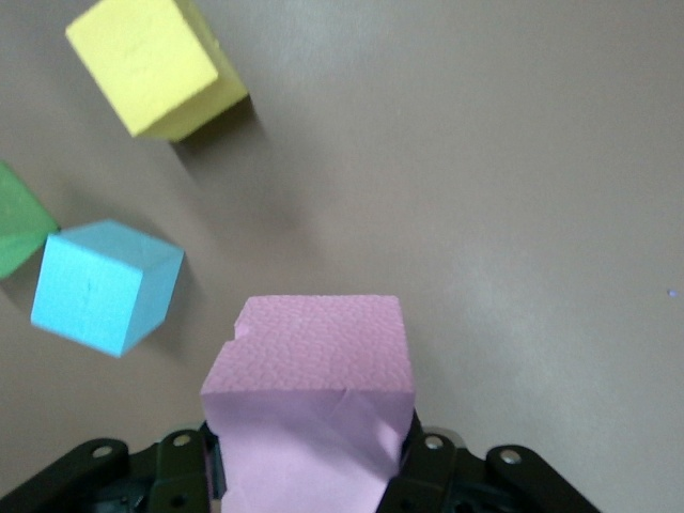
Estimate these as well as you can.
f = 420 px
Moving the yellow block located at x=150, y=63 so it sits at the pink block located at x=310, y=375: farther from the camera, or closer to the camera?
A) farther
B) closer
B
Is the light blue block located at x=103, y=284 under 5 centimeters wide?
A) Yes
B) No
B
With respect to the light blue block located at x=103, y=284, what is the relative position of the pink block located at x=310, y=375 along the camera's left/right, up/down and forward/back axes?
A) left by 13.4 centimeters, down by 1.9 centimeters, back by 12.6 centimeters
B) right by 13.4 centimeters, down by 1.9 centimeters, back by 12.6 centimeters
B
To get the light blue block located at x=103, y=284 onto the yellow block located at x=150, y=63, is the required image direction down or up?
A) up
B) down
A
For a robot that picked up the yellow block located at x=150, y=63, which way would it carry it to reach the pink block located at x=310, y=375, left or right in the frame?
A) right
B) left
A
